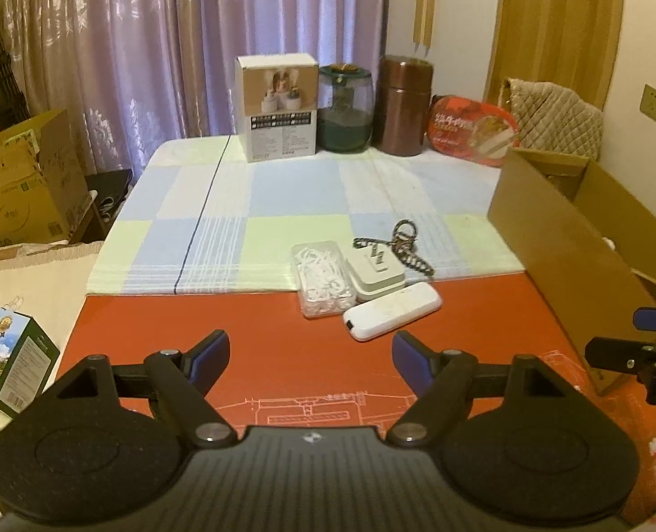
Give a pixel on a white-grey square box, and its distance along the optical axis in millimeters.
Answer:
(375, 269), 366 millimeters

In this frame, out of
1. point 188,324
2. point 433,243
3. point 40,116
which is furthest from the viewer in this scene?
point 40,116

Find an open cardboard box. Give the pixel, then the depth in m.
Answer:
(564, 237), 0.328 m

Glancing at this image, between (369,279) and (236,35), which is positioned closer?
(369,279)

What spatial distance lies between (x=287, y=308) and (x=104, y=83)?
149.0cm

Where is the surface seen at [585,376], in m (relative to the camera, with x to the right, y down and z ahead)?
(0.299, 0.130, 0.291)

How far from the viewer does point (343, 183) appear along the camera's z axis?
544mm

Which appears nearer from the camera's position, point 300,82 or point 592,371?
point 592,371

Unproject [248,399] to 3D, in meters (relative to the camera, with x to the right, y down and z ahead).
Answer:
(-0.069, 0.119, 0.277)

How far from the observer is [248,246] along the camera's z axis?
0.422 m

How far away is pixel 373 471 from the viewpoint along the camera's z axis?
51 millimetres

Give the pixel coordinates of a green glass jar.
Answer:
(346,109)

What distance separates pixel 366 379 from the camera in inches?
11.79

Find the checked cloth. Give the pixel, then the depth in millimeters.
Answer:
(275, 219), 465 millimeters

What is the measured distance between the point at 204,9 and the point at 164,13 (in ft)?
0.578

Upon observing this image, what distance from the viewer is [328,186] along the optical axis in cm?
53.6

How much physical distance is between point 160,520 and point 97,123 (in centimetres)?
174.7

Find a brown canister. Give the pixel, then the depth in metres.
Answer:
[404,105], 0.568 metres

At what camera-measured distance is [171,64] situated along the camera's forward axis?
3.671ft

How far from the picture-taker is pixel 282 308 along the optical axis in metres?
0.357

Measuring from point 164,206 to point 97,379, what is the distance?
1.516 feet

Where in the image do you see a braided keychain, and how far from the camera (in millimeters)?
(404, 247), 425 millimeters

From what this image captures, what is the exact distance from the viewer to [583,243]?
29.6 centimetres
